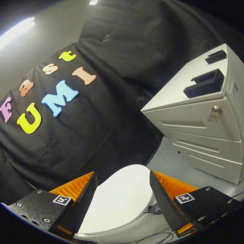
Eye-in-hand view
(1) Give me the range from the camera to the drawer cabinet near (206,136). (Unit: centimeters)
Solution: Depth: 24 cm.
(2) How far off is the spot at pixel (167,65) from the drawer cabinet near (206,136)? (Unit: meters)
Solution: Close to 0.85 m.
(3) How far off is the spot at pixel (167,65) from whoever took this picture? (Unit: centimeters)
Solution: The camera is 81 cm from the spot at pixel (167,65).
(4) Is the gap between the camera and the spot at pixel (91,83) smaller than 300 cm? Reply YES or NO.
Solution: YES
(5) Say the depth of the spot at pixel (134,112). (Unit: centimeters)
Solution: 126 cm, roughly.
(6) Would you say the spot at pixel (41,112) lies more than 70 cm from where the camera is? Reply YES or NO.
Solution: YES
